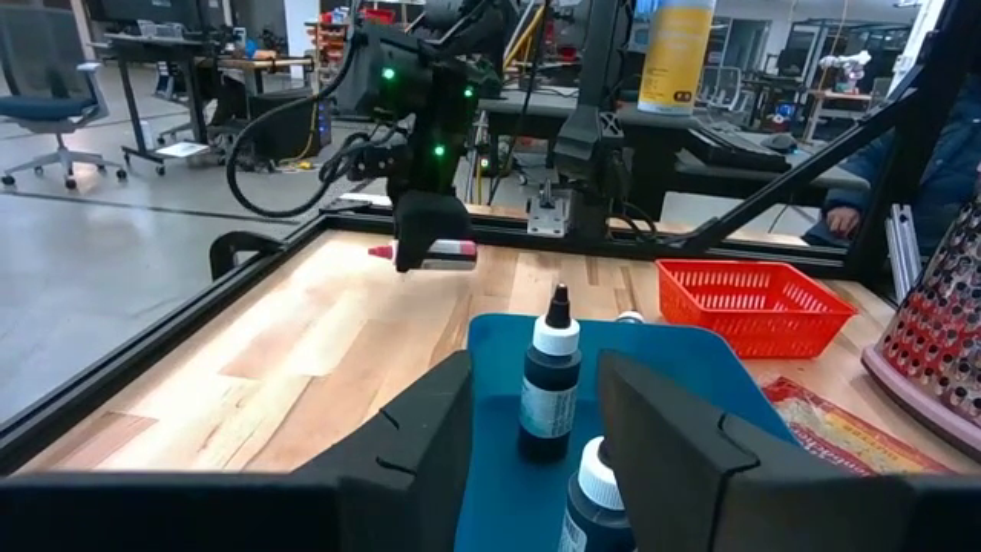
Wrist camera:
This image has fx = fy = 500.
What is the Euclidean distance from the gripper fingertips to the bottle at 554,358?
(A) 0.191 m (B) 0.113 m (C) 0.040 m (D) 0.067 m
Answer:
A
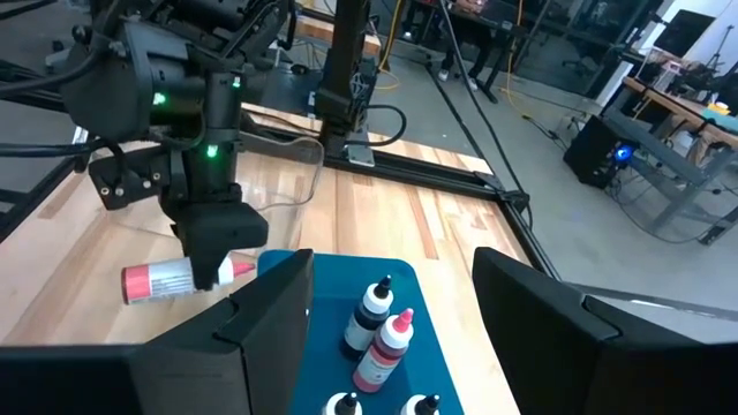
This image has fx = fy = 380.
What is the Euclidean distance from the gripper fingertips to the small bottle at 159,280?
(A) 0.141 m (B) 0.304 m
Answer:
B
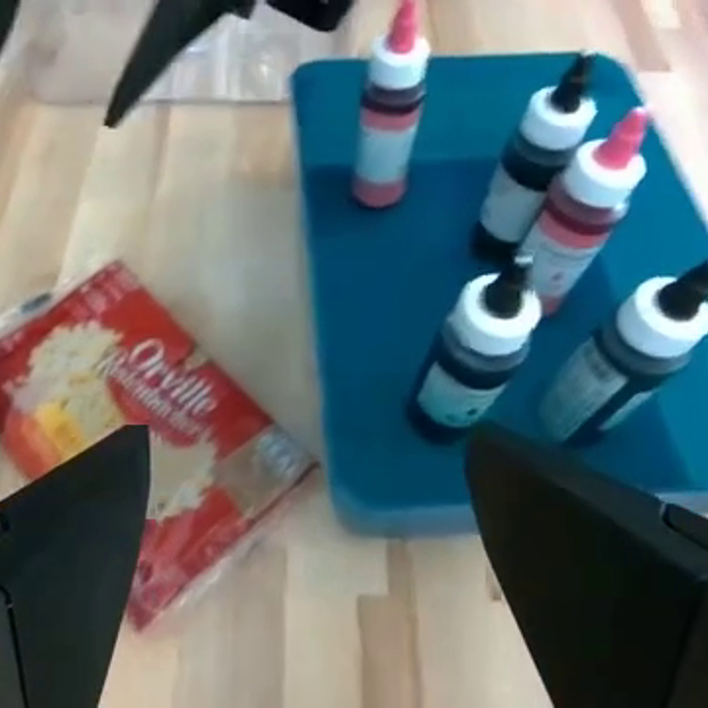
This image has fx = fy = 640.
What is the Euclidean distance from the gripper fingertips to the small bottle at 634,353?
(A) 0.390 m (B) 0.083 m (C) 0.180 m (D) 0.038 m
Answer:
C
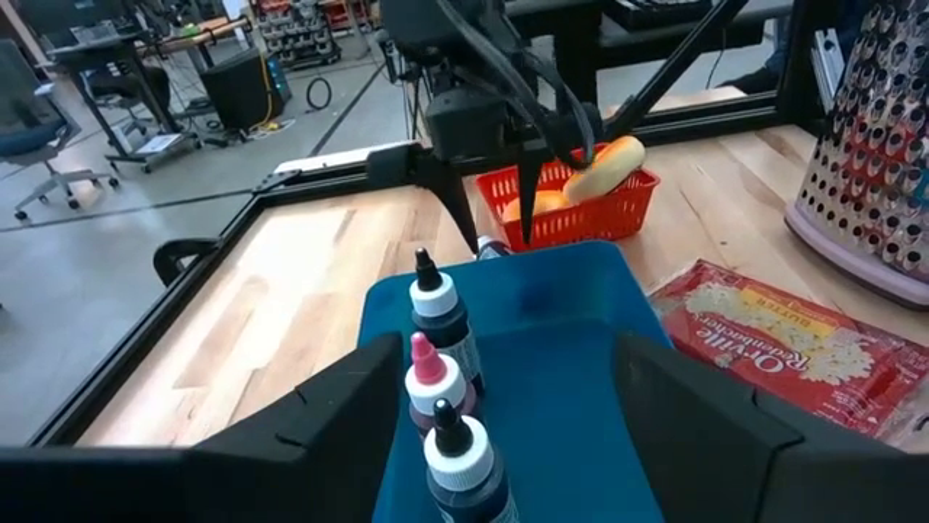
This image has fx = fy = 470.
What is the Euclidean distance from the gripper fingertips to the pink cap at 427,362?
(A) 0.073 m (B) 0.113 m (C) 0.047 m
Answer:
B
